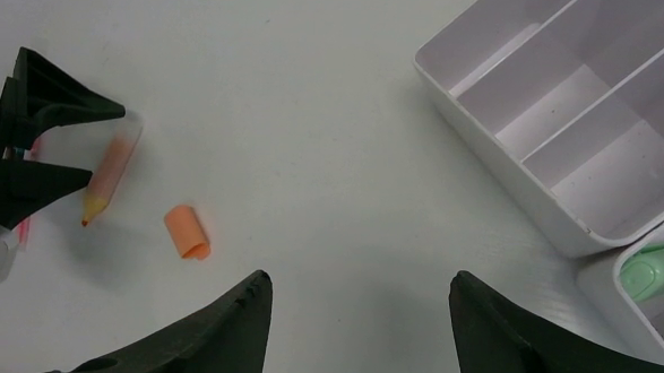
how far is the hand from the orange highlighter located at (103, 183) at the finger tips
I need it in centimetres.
Something like 34.4 cm.
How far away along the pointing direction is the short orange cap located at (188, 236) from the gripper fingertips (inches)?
About 5.3 in along the axis.
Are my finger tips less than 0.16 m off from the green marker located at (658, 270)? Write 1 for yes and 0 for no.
1
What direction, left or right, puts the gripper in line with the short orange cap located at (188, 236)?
Left.
